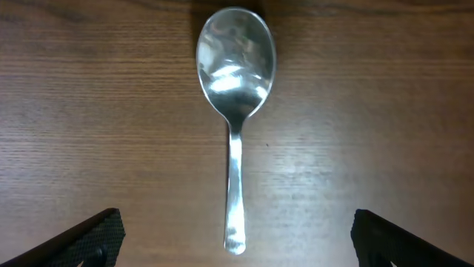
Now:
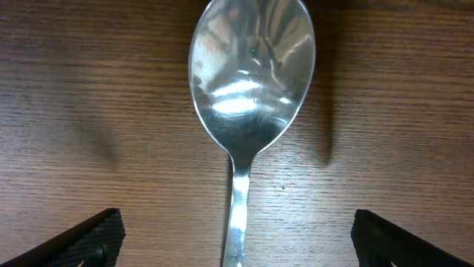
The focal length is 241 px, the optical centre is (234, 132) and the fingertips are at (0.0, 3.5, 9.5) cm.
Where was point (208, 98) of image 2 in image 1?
[209, 78]
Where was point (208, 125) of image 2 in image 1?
[210, 99]
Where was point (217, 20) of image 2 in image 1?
[210, 34]
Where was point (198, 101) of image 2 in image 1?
[203, 80]
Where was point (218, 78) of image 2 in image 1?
[215, 65]
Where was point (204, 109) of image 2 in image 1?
[207, 86]
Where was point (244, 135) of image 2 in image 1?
[236, 105]
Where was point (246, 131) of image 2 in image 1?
[236, 102]
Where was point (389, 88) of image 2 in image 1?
[335, 68]
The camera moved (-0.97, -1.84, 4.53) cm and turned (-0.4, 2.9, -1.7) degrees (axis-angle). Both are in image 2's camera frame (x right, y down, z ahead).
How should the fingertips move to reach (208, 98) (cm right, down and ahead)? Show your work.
In image 1: (209, 78)
Lens distortion: small
With the camera's turn undone = (209, 78) rotated by (0.4, -2.9, 1.7) degrees = (198, 75)
Parallax in y = 75 − 98 = -23 px
Pixels from centre = 75 − 132 = -57 px
Depth = (focal length × move down − pixels from centre × move ahead) / parallax = (241 × (-1.84) − (-57) × 4.53) / (-23) = (-443.44 − (-258.21)) / (-23) = -185.23 / (-23) = 8.1 cm
Right of the camera = (x − centre x) × depth / focal length = (208 − 234) × 8.1 / 241 = -0.9 cm
Down from the camera = (y − centre y) × depth / focal length = (98 − 132) × 8.1 / 241 = -1.1 cm
From the fingertips = (right, down, depth) − fingertips = (-0.9, -1.1, 8.1) − (0.0, 3.5, 9.5) = (-0.9, -4.6, -1.4) cm
Between the fingers? no
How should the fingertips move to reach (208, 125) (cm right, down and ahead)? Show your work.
In image 1: (210, 99)
Lens distortion: small
With the camera's turn undone = (210, 99) rotated by (0.4, -2.9, 1.7) degrees = (199, 96)
Parallax in y = 96 − 125 = -29 px
Pixels from centre = 96 − 132 = -36 px
Depth = (focal length × move down − pixels from centre × move ahead) / parallax = (241 × (-1.84) − (-36) × 4.53) / (-29) = (-443.44 − (-163.08)) / (-29) = -280.36 / (-29) = 9.7 cm
Right of the camera = (x − centre x) × depth / focal length = (208 − 234) × 9.7 / 241 = -1.0 cm
Down from the camera = (y − centre y) × depth / focal length = (125 − 132) × 9.7 / 241 = -0.3 cm
From the fingertips = (right, down, depth) − fingertips = (-1.0, -0.3, 9.7) − (0.0, 3.5, 9.5) = (-1.0, -3.8, 0.2) cm
Between the fingers? no
